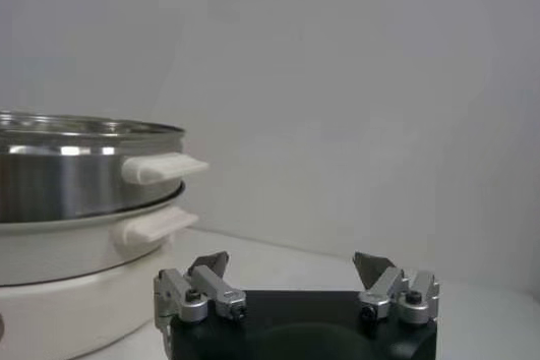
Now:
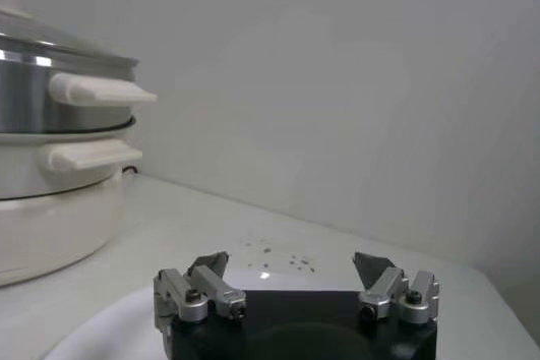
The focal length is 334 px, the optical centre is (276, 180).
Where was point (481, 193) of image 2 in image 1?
[520, 219]
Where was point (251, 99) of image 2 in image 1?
[282, 147]
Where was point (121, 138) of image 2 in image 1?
[177, 204]
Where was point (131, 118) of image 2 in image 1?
[181, 183]
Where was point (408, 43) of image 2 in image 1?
[427, 82]
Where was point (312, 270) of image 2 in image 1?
hidden
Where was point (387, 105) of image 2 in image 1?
[414, 141]
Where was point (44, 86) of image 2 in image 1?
[113, 172]
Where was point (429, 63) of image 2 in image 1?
[451, 99]
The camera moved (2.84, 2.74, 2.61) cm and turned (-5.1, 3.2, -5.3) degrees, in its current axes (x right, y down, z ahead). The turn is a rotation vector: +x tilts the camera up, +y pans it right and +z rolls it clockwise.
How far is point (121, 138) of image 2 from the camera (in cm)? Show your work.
Match in image 1: (177, 204)
Lens distortion: small
Corrected for the turn = (177, 204) rotated by (5.1, -3.2, 5.3) degrees = (156, 164)
Disparity in x = 156 − 121 = 35 px
Pixels from centre = 156 − 276 = -120 px
Depth = (focal length × move right − pixels from centre × move ahead) / disparity = (334 × 2.84 − (-120) × 2.61) / 35 = (948.56 − (-313.2)) / 35 = 1261.76 / 35 = 36.1 cm
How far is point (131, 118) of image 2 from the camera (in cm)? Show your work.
Match in image 1: (181, 183)
Lens distortion: small
Corrected for the turn = (181, 183) rotated by (5.1, -3.2, 5.3) degrees = (162, 143)
Disparity in x = 162 − 131 = 31 px
Pixels from centre = 162 − 276 = -114 px
Depth = (focal length × move right − pixels from centre × move ahead) / disparity = (334 × 2.84 − (-114) × 2.61) / 31 = (948.56 − (-297.54)) / 31 = 1246.1 / 31 = 40.2 cm
